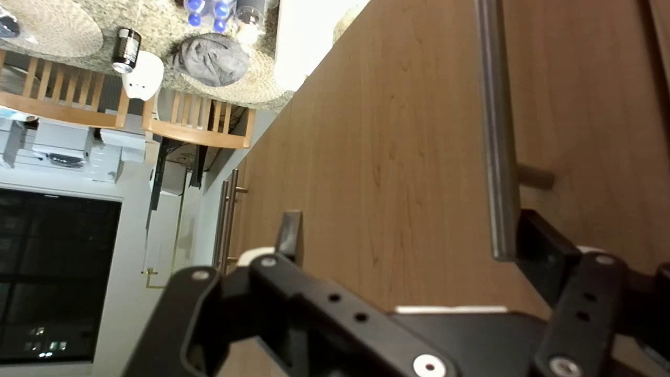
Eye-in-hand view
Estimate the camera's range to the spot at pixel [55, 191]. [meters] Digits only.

3.91

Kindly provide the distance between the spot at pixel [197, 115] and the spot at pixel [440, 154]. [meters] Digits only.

1.72

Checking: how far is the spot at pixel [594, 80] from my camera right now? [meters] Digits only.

0.16

